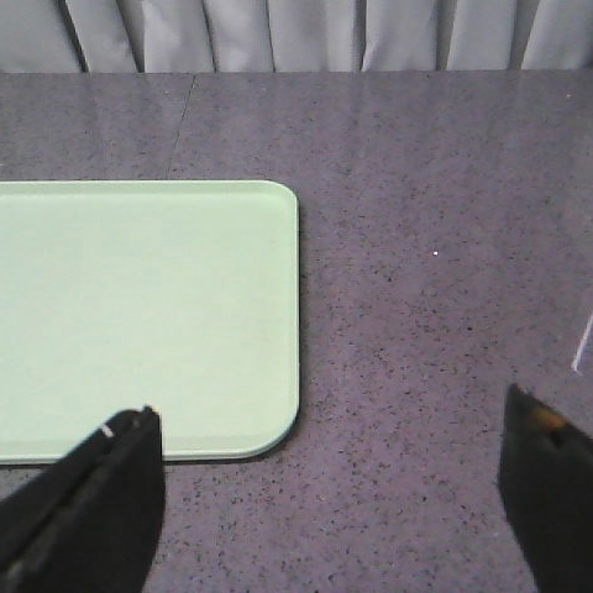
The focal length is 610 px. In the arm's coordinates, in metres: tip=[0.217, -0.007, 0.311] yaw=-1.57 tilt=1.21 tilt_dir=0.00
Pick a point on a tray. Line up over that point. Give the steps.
Tray: at (98, 314)
Spot straight below the gripper: below the image
Offset right in the image ~ -0.160 m
Offset up in the image ~ 0.234 m
Image right, in the arm's axes = (cos(yaw), sin(yaw)) = (cos(-1.57), sin(-1.57)) = (0.001, -1.000)
Image up, in the arm's axes = (-sin(yaw), cos(yaw)) = (1.000, 0.001)
Move = offset right * image right + offset up * image up = -0.160 * (0.001, -1.000) + 0.234 * (1.000, 0.001) = (0.234, 0.160) m
New position = tip + move = (0.217, -0.007) + (0.234, 0.160) = (0.451, 0.153) m
Length of the move = sqrt(0.234**2 + 0.160**2) = 0.283 m
Lined up already (within 0.02 m)? 0.283 >= 0.02, so no
